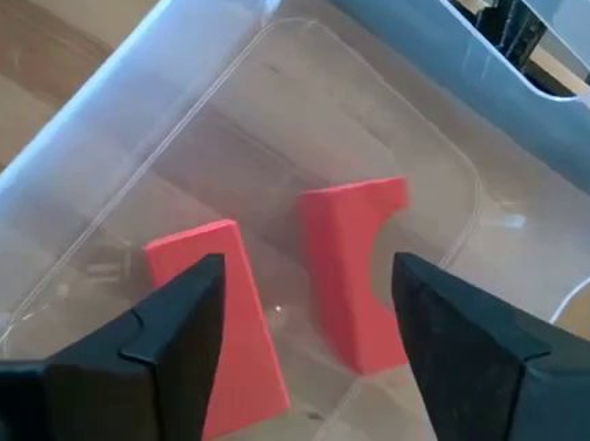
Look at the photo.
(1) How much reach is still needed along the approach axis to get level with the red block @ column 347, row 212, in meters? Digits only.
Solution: 0.055
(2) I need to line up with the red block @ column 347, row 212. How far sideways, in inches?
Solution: 0.7 to the right
